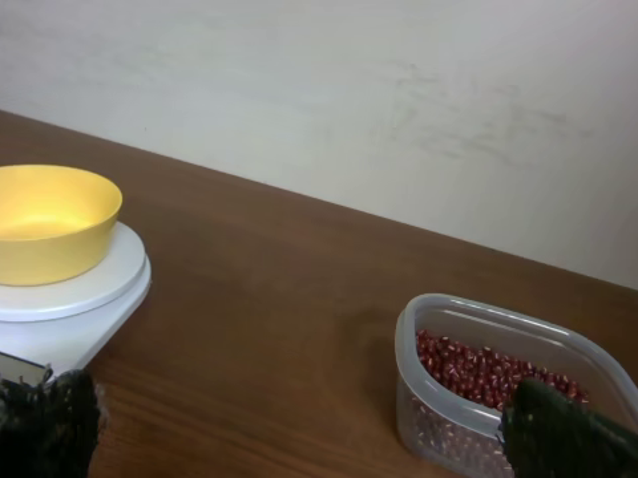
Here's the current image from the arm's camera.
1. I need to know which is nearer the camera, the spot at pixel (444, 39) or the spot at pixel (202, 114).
the spot at pixel (444, 39)
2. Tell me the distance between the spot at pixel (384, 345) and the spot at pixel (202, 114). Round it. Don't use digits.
forty-two centimetres
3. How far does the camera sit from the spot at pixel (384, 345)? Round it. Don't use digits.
thirty-nine centimetres
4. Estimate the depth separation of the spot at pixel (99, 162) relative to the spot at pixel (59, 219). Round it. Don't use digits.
twenty-two centimetres
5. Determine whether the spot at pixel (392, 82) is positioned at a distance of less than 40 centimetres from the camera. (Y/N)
N
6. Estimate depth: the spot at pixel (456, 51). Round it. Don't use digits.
fifty-three centimetres
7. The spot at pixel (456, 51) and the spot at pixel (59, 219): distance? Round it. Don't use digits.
forty-seven centimetres
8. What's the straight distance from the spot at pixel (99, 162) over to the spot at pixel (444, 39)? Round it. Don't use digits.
forty-eight centimetres
